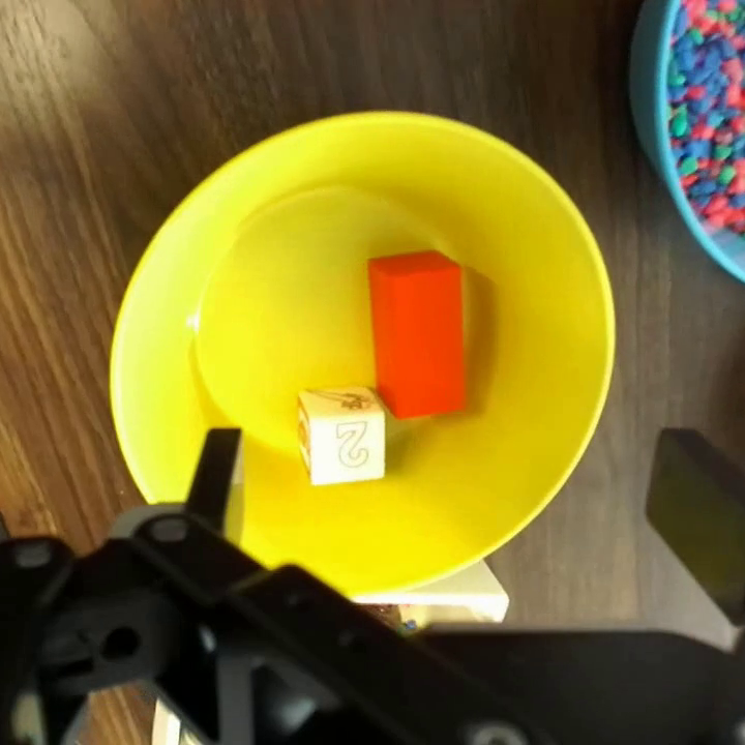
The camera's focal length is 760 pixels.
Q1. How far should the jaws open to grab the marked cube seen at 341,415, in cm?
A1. I'd say 3.5 cm.

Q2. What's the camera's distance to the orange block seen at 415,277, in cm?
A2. Roughly 28.1 cm from the viewpoint.

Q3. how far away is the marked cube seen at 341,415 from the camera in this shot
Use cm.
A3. Approximately 29.9 cm.

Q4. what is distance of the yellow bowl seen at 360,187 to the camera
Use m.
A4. 0.294 m or so.

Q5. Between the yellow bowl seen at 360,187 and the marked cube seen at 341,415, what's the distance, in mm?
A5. About 89 mm.

